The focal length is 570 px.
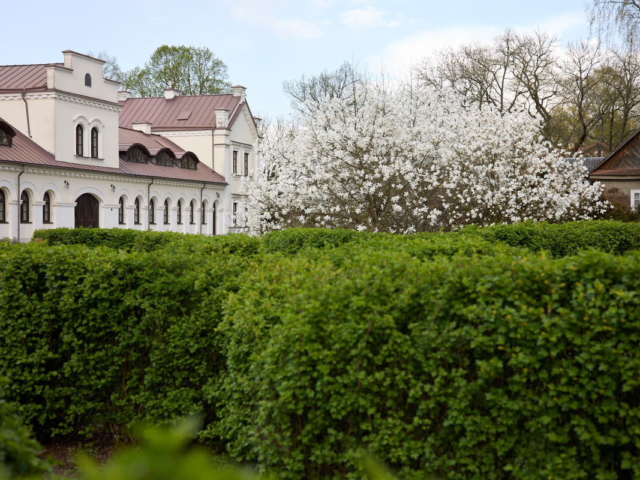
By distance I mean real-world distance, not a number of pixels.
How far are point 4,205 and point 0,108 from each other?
25.7 ft

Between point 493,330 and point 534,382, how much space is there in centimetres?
50

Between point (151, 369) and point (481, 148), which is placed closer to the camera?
point (151, 369)

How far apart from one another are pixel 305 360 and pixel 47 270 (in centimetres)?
348

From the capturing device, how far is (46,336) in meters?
6.35

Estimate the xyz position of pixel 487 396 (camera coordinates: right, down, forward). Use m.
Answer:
(1.23, 1.15, 4.22)

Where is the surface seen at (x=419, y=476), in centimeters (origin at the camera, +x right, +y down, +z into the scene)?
(76, 181, 439)

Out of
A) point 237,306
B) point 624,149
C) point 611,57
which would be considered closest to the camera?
point 237,306

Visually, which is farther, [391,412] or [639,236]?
[639,236]

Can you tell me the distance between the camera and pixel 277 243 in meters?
14.5

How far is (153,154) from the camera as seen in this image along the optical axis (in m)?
40.4

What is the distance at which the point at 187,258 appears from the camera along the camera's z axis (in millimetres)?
6392

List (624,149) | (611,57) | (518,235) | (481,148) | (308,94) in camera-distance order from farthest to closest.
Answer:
(308,94), (611,57), (624,149), (481,148), (518,235)

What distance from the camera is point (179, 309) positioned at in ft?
20.3

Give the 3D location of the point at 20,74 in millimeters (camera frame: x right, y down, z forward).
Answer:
(-17908, -9922, 34009)

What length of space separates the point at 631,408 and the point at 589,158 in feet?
150

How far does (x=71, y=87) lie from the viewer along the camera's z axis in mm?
33137

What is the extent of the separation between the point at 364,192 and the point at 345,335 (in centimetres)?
1515

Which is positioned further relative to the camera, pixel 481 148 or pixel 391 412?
pixel 481 148

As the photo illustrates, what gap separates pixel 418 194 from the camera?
2046 cm

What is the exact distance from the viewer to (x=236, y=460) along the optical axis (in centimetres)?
534

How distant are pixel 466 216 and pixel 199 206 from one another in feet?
90.9

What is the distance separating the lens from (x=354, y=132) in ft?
63.9
